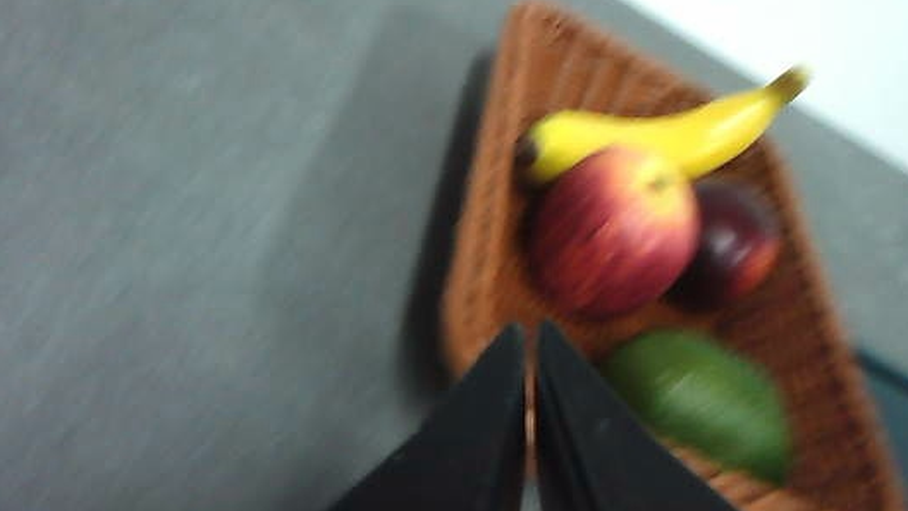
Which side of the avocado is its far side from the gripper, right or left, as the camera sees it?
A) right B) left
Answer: A)
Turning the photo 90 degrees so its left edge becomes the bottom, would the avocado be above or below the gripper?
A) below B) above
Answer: B)
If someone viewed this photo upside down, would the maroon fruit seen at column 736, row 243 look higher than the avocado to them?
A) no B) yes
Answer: A)
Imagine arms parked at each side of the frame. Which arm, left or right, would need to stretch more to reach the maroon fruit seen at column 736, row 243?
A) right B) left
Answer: B)
